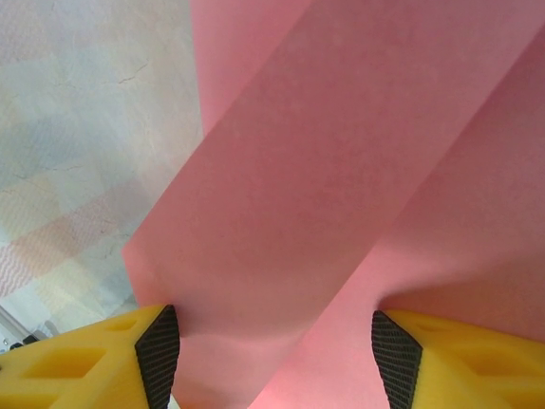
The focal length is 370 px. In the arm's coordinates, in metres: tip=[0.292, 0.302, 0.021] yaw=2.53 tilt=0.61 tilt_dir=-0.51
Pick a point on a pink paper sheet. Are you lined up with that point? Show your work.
Pink paper sheet: pixel (308, 171)
Going straight down, the gripper lands at: (278, 323)
Offset right in the picture ≈ 0.007 m
Offset up in the picture ≈ 0.045 m
Picture right, in the arm's axes = (cos(yaw), sin(yaw)) = (cos(2.53), sin(2.53)) = (-0.819, 0.574)
Picture up, in the arm's axes = (-sin(yaw), cos(yaw)) = (-0.574, -0.819)
Move = offset right × picture right + offset up × picture up = 0.007 × (-0.819, 0.574) + 0.045 × (-0.574, -0.819) = (-0.032, -0.033) m
Target = tip + move = (0.292, 0.302) + (-0.032, -0.033) = (0.260, 0.269) m
Length of the move = √((-0.032)² + (-0.033)²) = 0.046 m
Lined up (within 0.02 m)? 0.046 ≥ 0.02, so no
